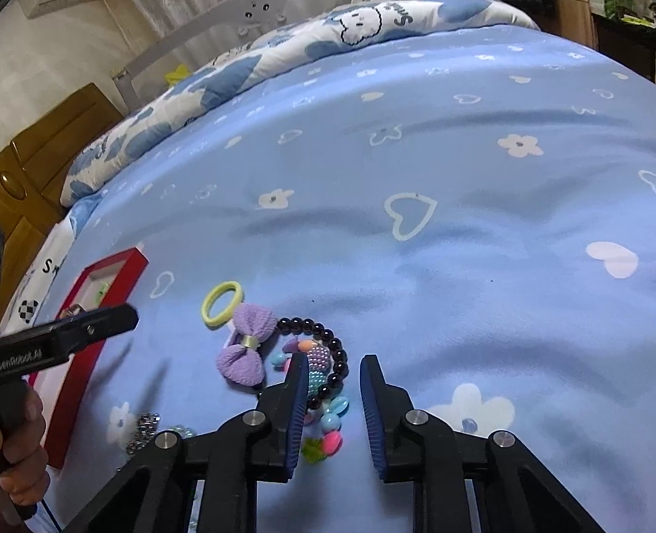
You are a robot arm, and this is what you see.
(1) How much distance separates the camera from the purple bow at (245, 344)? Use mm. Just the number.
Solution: 155
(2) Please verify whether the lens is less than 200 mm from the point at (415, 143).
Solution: no
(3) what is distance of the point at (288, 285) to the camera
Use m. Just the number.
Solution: 0.193
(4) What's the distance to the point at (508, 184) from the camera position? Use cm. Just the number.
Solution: 18.2
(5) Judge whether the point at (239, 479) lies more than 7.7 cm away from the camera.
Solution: no
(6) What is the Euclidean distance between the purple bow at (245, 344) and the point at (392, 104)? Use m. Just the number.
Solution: 0.339
